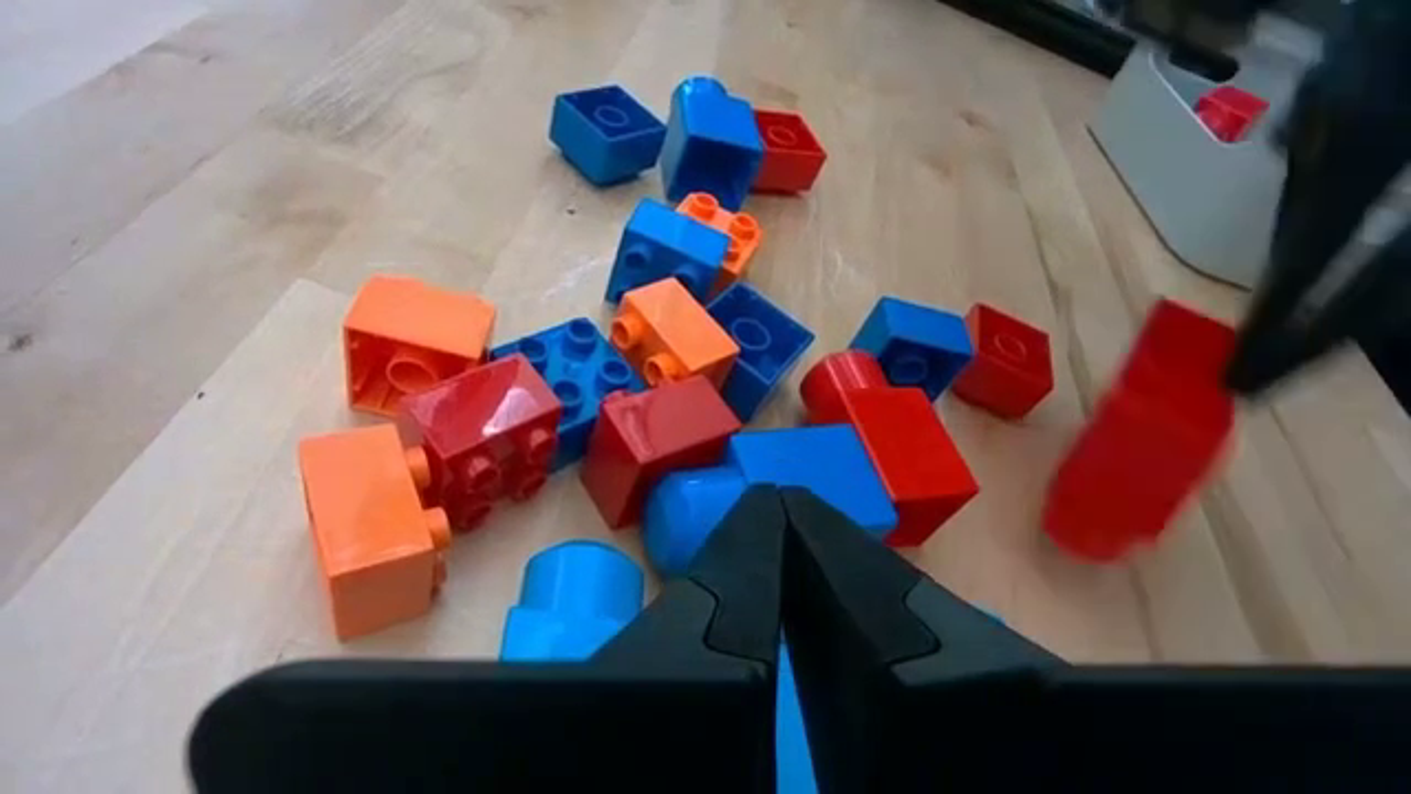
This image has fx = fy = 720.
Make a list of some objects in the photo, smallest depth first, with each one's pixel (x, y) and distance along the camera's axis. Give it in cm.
orange toy brick: [380, 554]; 13.5 cm
blue toy brick: [576, 596]; 14.2 cm
orange toy brick: [402, 334]; 16.7 cm
blue toy brick: [682, 510]; 16.9 cm
blue toy brick: [832, 462]; 18.4 cm
blue toy brick: [574, 358]; 19.4 cm
orange toy brick: [660, 327]; 19.7 cm
blue toy brick: [658, 241]; 21.8 cm
blue toy brick: [770, 342]; 22.9 cm
blue toy brick: [924, 347]; 23.2 cm
orange toy brick: [744, 232]; 25.1 cm
blue toy brick: [605, 133]; 26.8 cm
blue toy brick: [713, 144]; 27.0 cm

